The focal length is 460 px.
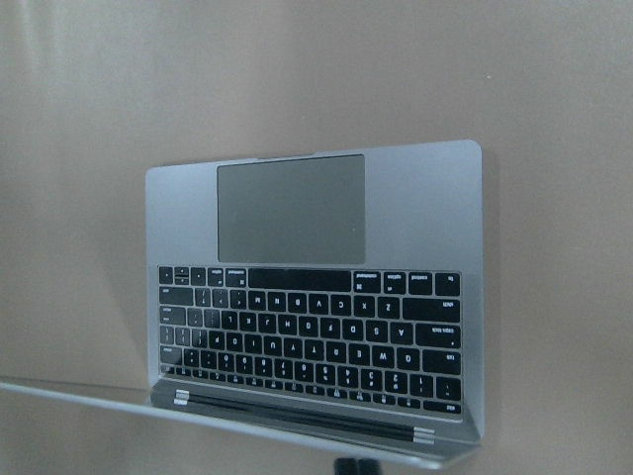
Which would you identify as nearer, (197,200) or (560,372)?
(560,372)

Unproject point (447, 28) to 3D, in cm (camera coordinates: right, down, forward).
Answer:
(9.4, -15.1, 33.2)

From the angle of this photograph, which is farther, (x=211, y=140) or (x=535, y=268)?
(x=211, y=140)

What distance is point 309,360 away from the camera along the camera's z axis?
1.225ft

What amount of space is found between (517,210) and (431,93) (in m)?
0.105

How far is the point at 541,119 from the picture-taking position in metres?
0.308

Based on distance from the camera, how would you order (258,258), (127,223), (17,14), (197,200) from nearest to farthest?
(258,258) < (197,200) < (127,223) < (17,14)

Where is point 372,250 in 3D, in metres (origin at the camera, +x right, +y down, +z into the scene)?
(0.042, 0.011, 0.351)

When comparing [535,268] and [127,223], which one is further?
[127,223]

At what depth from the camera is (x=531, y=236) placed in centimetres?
31.2

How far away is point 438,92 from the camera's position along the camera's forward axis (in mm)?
335

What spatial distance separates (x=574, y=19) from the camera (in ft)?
0.983

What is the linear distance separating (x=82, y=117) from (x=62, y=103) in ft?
0.114

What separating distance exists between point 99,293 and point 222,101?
23.8 cm

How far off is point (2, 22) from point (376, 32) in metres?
0.465

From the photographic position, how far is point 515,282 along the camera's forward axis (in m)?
0.316

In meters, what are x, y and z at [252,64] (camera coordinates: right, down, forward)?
(-0.057, -0.149, 0.398)

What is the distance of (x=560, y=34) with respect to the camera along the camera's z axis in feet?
0.993

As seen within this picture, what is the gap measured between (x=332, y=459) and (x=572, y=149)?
0.294 m

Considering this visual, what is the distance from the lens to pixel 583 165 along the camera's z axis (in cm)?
29.9

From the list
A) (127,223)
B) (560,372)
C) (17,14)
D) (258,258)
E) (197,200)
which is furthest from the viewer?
(17,14)

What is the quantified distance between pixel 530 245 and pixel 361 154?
0.453 ft

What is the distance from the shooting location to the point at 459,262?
1.068 ft
